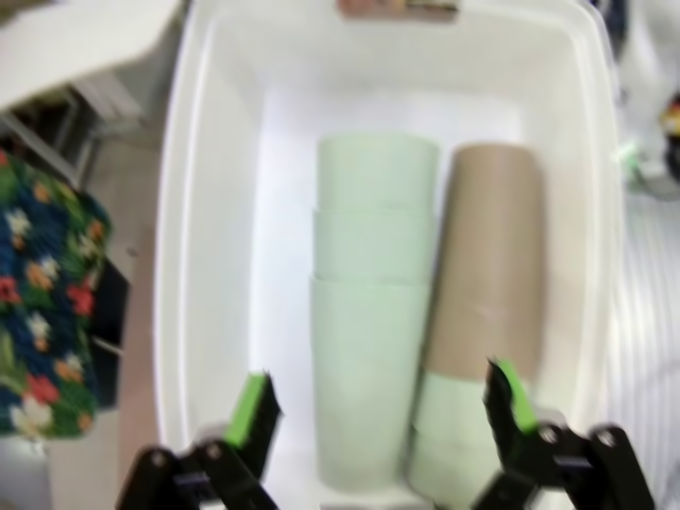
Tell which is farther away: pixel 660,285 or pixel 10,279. Pixel 660,285, by depth.
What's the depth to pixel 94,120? I'd say 188.8 cm.
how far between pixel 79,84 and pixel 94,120 About 39.6 cm apart.
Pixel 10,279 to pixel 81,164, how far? Looks like 182.2 cm.
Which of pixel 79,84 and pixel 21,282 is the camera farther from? Pixel 79,84 is more distant.
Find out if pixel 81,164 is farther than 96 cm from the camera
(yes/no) Yes.
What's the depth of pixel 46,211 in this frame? Looks like 40.6 cm.
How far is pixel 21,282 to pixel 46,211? That's roughly 10.0 cm.
